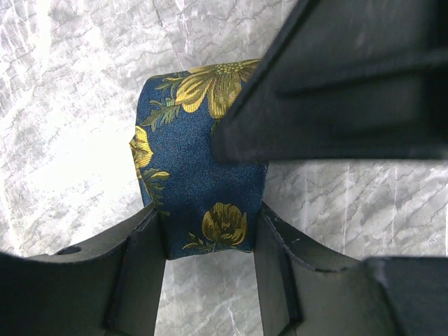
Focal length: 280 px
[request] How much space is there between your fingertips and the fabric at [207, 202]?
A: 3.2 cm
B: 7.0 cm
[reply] A
